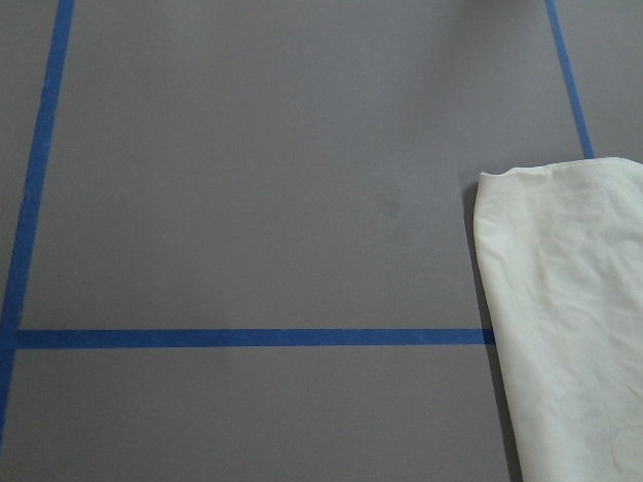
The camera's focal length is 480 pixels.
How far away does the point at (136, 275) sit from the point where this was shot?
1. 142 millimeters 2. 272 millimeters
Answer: 2
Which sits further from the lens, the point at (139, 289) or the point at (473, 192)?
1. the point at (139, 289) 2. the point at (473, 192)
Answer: 2
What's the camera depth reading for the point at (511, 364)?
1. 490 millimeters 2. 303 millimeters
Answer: 2
